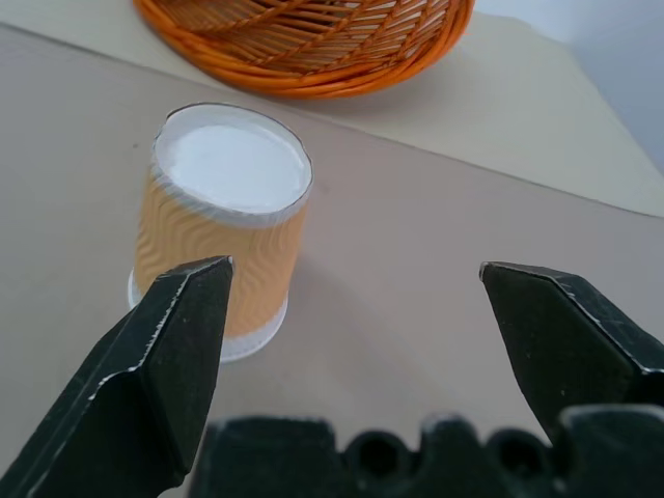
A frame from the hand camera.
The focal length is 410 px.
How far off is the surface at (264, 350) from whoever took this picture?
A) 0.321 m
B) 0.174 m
B
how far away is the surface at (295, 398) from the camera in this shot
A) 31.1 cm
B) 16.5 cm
B
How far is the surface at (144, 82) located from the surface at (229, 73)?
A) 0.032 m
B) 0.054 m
B
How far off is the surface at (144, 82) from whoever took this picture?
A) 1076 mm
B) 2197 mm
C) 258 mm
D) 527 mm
C
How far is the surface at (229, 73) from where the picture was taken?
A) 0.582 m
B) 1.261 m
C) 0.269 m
C
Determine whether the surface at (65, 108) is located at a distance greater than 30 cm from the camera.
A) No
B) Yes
A
